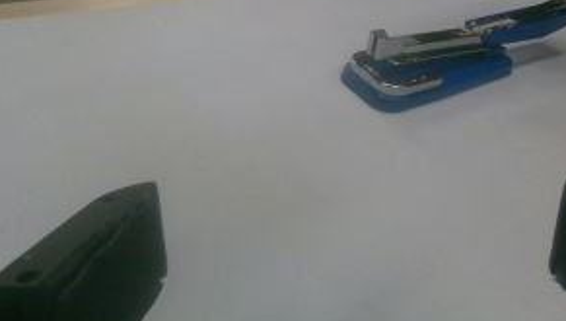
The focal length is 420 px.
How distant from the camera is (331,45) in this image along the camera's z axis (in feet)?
1.11

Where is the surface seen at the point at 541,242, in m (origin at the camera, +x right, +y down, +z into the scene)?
(0.124, 0.039, 0.192)

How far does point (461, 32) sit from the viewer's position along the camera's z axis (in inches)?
11.66

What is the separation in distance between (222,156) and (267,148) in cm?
2.5

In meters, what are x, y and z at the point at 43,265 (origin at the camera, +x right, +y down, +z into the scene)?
(-0.035, 0.015, 0.064)

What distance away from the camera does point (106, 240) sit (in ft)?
0.23

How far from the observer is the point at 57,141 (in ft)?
0.77

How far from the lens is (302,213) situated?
0.20 m

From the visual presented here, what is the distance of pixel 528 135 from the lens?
256 millimetres

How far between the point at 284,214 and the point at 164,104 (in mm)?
116

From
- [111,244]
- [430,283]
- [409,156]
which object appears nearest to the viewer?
[111,244]

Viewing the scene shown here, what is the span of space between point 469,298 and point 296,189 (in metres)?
0.09

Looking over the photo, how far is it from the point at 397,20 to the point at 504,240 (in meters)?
0.25

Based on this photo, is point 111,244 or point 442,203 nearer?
point 111,244

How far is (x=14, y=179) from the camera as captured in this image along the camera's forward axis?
21.3 cm

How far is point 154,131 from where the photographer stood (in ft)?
0.81

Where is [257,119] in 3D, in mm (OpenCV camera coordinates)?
(-15, -25, 258)

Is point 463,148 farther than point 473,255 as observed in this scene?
Yes

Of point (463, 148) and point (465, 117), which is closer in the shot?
point (463, 148)

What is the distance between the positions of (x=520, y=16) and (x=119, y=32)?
1.021ft

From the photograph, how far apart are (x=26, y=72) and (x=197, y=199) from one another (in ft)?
0.55

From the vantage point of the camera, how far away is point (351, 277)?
0.17 meters

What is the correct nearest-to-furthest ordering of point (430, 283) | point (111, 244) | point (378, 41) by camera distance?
1. point (111, 244)
2. point (430, 283)
3. point (378, 41)
